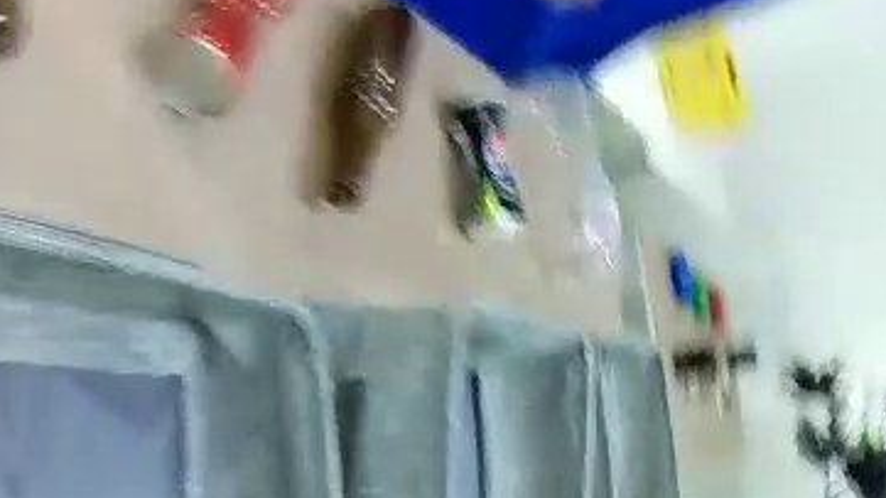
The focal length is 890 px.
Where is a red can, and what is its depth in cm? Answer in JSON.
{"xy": [214, 45], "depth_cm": 47.6}
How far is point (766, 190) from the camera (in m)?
2.962
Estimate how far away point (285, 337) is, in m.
0.462
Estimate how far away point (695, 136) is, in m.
2.379
